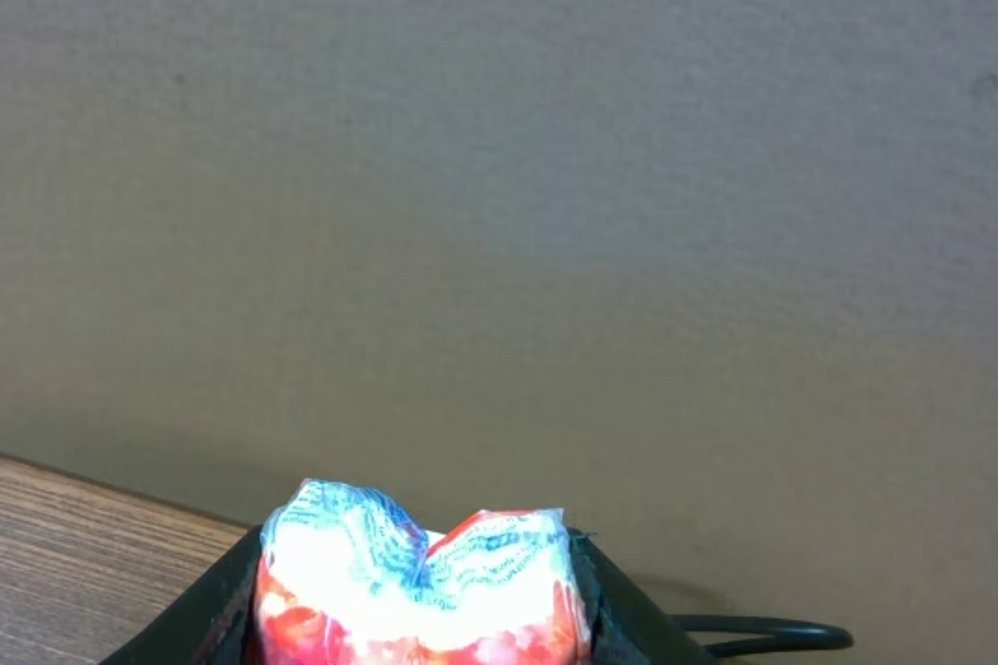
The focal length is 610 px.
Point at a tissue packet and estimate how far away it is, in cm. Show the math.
Pixel: (385, 596)
Opposite edges: (256, 576), (572, 576)
Span in pixels = 572 - 256 = 316 px
Real span: about 4.1 cm
Depth = focal length * real span / span in pixels = 610 * 4.1 / 316 = 7.9 cm
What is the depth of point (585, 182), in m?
0.17
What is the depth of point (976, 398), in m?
0.18
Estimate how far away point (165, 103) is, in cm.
18.4
